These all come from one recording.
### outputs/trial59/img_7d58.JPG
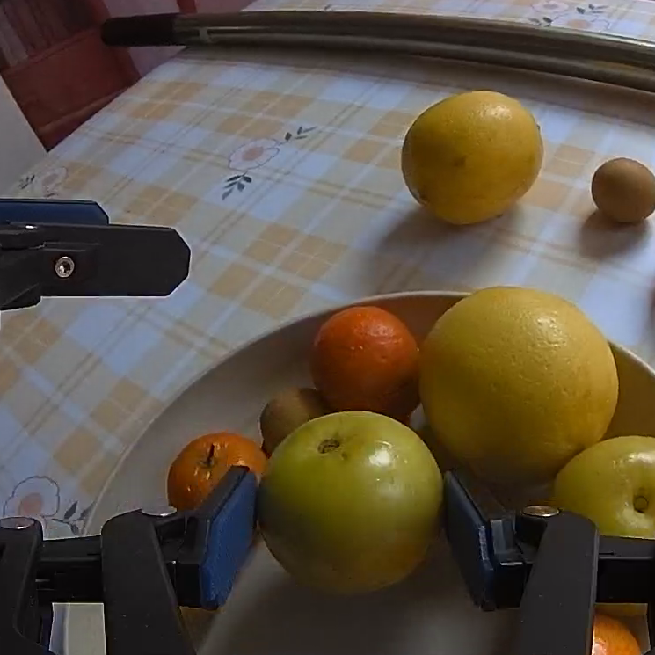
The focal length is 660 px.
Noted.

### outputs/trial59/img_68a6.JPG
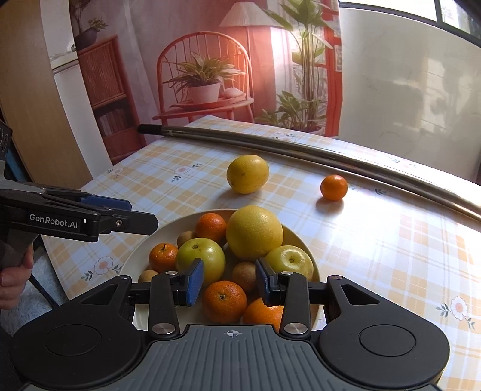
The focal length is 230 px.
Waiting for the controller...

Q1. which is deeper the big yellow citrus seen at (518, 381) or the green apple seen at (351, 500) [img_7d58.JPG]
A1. The big yellow citrus.

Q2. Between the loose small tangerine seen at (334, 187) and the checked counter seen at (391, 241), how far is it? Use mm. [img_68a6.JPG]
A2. 106 mm.

